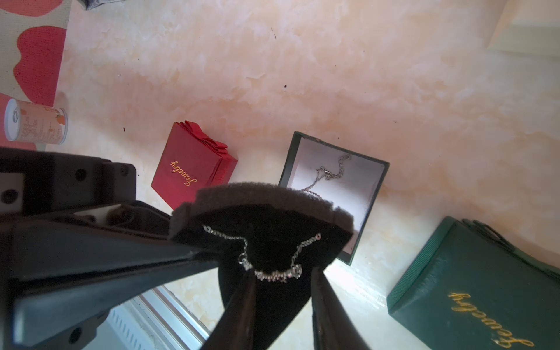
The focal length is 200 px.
> Would telling the robot to swing its gripper rightward in the camera frame send it toward it or away from it, with respect to the lid?
toward it
> If the gripper's shell got scuffed by the lid, which side, right or left in the camera's view, would the scuff least likely be on?
left
